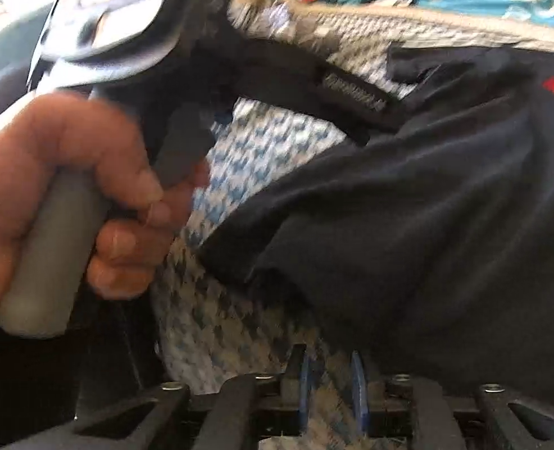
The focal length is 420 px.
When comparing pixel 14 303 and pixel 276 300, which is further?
pixel 276 300

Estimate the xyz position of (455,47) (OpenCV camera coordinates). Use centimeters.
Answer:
(20.6, -21.8, 43.7)

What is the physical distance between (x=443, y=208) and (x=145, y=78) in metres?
0.165

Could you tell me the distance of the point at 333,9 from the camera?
2.167 ft

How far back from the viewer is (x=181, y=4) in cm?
11.3

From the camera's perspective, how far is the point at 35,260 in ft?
0.441

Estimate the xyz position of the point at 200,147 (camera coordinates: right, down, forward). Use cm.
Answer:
(-3.4, -3.4, 18.0)

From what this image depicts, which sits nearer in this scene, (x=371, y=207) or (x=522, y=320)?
(x=522, y=320)

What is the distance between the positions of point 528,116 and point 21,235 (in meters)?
0.348

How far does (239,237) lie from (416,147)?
13.7 cm

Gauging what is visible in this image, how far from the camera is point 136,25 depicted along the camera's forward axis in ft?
0.374

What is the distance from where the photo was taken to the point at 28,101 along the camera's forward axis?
12.4 cm

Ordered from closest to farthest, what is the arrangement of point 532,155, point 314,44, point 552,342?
point 552,342 < point 532,155 < point 314,44

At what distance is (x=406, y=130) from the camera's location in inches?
11.62

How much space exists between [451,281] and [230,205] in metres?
0.153

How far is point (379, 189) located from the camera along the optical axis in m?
0.243

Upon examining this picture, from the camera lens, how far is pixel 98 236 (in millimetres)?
150

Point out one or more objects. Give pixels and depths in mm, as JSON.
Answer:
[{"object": "shirt", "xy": [522, 217], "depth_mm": 201}]
